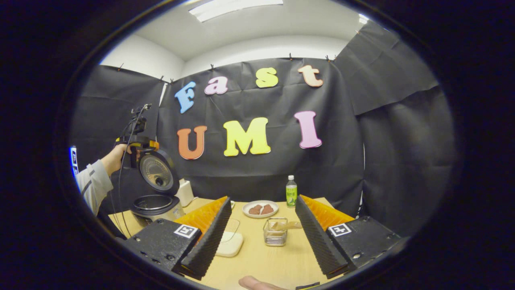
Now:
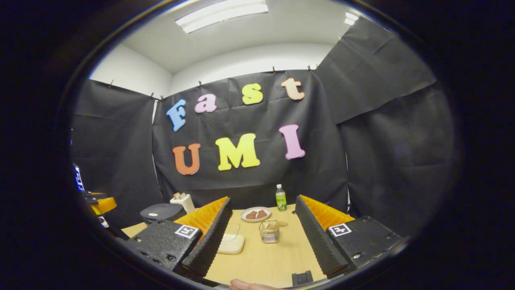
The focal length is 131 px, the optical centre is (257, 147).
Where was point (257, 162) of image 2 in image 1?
[268, 150]
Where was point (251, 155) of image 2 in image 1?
[262, 141]
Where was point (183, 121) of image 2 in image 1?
[191, 102]
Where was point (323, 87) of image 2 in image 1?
[342, 77]
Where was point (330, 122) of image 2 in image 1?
[349, 113]
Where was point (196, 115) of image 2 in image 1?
[205, 97]
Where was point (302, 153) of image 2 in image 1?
[318, 142]
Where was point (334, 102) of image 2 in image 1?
[353, 93]
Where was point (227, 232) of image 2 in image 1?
[226, 230]
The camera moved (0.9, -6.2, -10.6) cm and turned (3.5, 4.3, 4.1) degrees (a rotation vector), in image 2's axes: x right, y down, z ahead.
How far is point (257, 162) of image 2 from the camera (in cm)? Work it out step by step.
Same point in image 1: (268, 150)
Lens distortion: small
With the camera's turn undone = (268, 150) rotated by (-3.5, -4.3, -4.1) degrees = (259, 158)
Disparity in y = 158 − 162 = -4 px, too small to triangulate
Depth ≈ 103.8 cm
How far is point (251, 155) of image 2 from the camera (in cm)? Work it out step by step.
Same point in image 1: (262, 141)
Lens distortion: small
With the camera's turn undone = (262, 141) rotated by (-3.5, -4.3, -4.1) degrees = (252, 149)
Disparity in y = 149 − 155 = -6 px, too small to triangulate
Depth ≈ 105.0 cm
